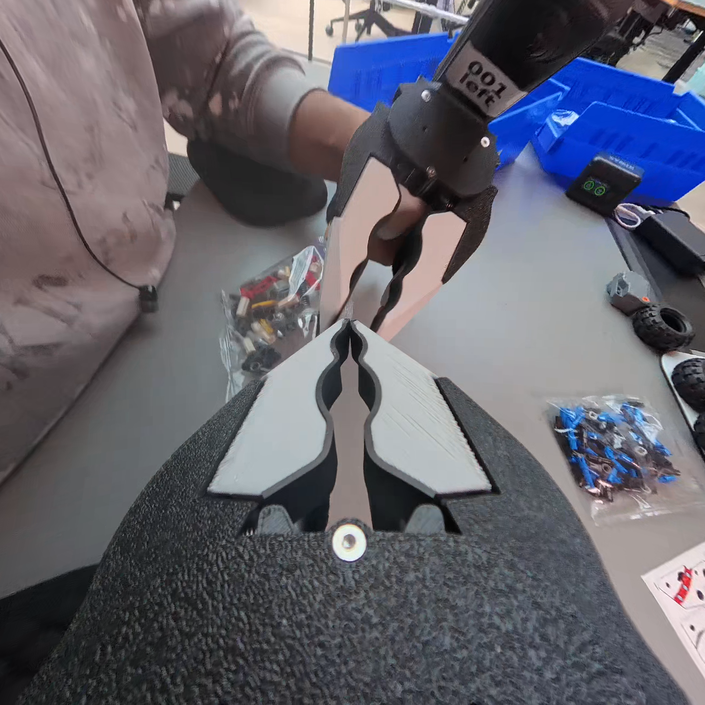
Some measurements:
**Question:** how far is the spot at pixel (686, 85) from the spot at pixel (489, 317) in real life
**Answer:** about 6746 millimeters

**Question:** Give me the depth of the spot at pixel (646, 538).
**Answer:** about 228 millimeters

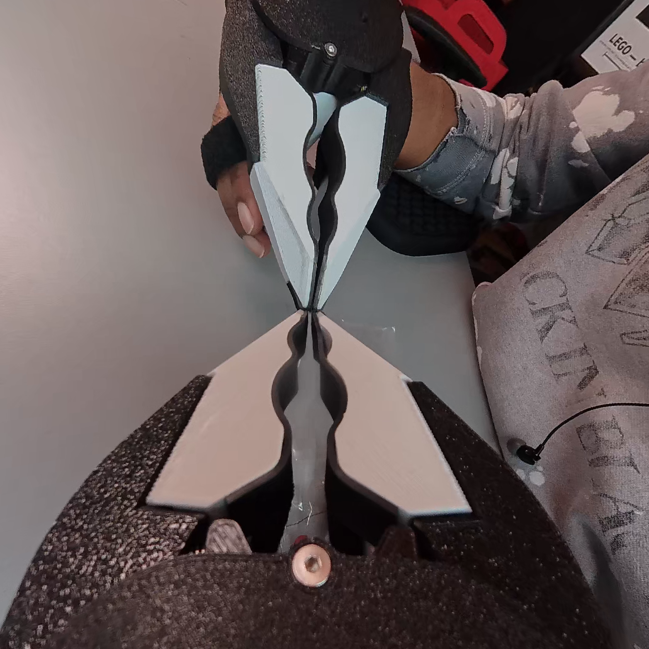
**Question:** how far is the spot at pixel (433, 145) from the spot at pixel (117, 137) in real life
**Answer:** about 262 millimeters

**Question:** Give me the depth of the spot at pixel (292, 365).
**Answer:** about 101 millimeters

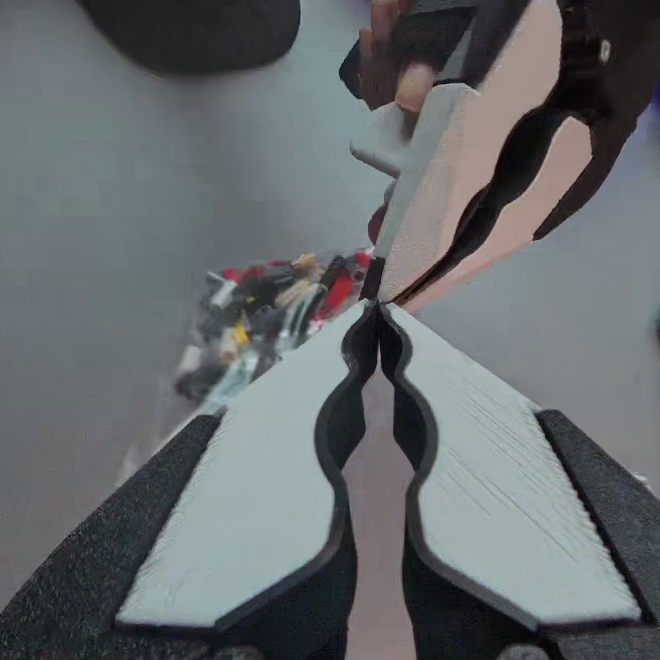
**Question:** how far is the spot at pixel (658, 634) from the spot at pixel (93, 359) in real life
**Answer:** about 253 millimeters

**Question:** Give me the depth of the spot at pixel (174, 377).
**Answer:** about 276 millimeters

